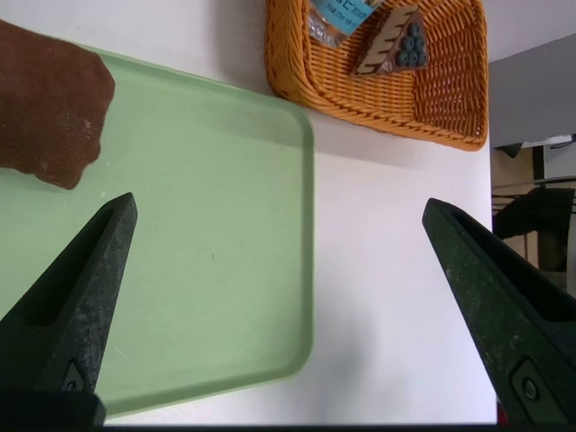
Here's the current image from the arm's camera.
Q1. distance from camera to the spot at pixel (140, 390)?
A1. 11.3 inches

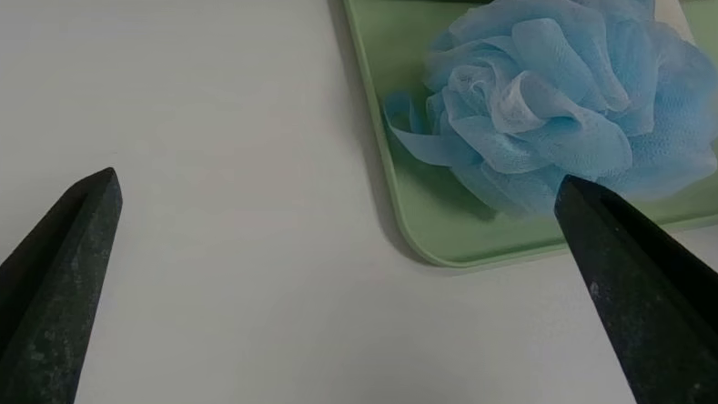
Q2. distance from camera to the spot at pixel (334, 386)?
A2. 12.0 inches

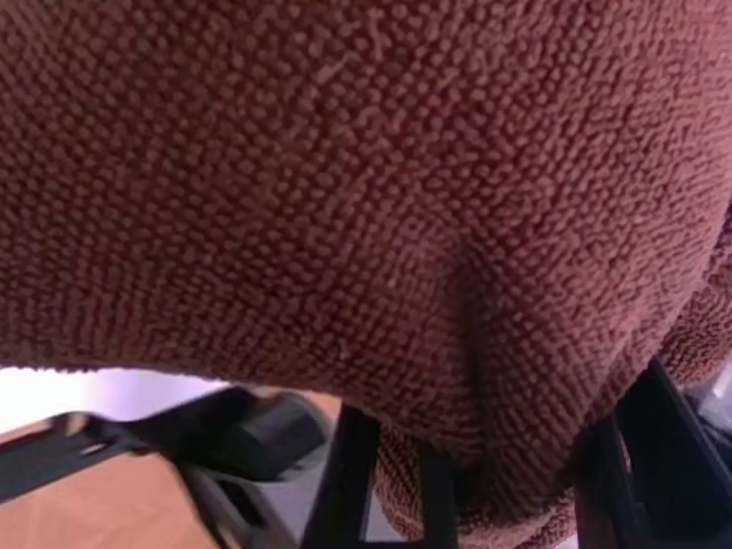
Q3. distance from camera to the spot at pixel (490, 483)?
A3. 4.0 inches

